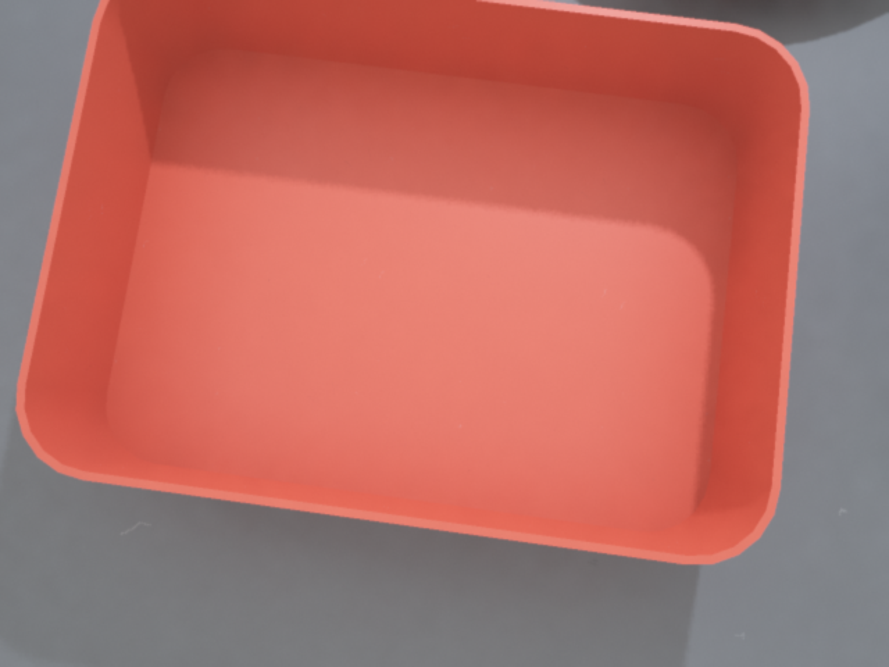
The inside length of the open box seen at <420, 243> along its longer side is 27.3 cm.
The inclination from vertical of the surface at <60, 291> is 0°.
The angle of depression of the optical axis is 83°.
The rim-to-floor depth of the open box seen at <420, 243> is 6.6 cm.
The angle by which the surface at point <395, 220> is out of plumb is 90°.
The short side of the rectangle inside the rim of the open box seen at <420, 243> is 19.9 cm.
